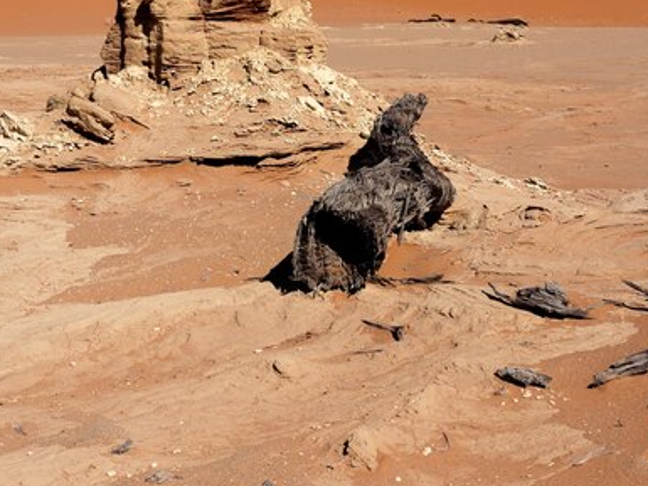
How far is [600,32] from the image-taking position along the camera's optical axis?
3081 centimetres

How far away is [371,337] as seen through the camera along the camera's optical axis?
18.9 ft

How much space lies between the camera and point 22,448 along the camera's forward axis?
4855 millimetres

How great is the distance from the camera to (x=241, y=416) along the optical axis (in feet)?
16.6

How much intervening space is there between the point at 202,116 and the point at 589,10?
35624 millimetres

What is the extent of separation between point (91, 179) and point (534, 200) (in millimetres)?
3761

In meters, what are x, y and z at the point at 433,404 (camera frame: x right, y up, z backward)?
(0.53, -0.78, -4.80)

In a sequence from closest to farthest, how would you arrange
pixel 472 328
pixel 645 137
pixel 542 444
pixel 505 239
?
pixel 542 444 → pixel 472 328 → pixel 505 239 → pixel 645 137

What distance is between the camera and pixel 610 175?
1159 centimetres

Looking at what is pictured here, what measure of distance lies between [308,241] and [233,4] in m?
3.70

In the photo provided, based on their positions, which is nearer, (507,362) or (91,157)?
(507,362)

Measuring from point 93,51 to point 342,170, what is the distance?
16556mm

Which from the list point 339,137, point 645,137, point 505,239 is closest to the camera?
point 505,239

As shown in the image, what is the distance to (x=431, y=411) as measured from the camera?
15.6 ft

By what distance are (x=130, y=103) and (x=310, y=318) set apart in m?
3.70

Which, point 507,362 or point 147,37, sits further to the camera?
point 147,37

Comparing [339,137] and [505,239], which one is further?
[339,137]

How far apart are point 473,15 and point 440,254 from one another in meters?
34.3

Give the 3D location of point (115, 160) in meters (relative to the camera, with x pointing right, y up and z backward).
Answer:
(-1.78, 0.71, -8.59)

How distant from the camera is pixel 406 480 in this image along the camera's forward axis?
431 centimetres

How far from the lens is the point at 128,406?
525 cm

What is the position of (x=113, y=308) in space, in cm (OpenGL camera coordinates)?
(-133, -41, -638)

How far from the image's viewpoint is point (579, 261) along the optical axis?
20.6ft
